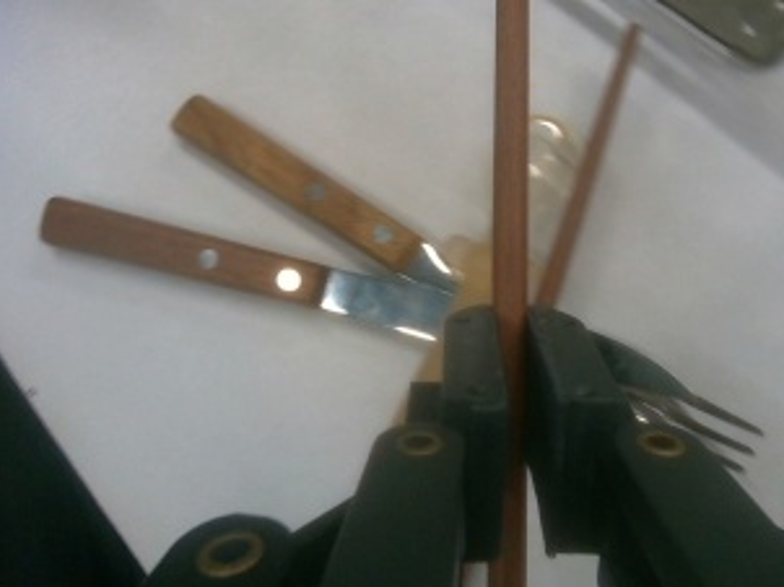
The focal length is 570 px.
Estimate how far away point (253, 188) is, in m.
0.19
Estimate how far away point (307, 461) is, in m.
0.16
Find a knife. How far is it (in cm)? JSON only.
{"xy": [395, 305], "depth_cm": 16.5}
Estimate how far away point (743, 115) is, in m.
0.18
